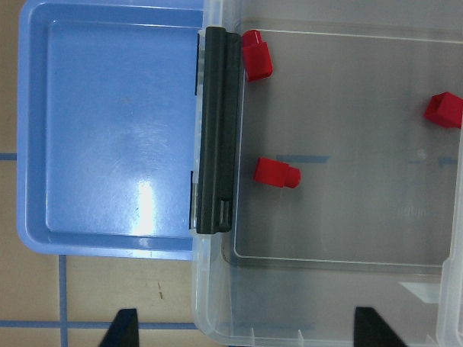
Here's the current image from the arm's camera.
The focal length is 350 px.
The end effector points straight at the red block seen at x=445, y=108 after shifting 27.5 cm right and 12.3 cm up.
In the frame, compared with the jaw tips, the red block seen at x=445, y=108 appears higher.
